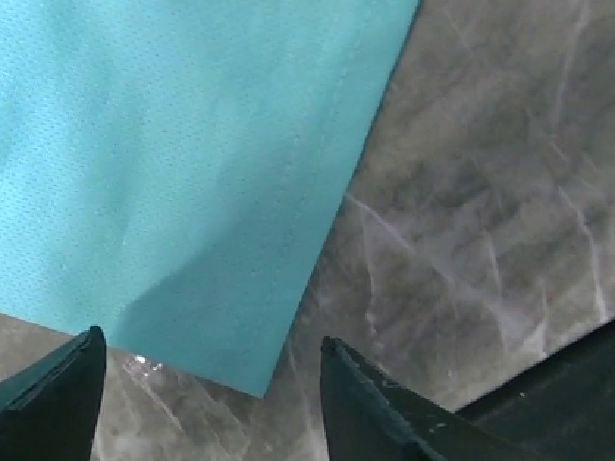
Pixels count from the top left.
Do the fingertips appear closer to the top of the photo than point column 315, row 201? no
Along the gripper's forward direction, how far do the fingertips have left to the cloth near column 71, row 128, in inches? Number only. 1.8
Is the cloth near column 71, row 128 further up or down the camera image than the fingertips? up
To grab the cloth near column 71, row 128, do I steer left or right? left
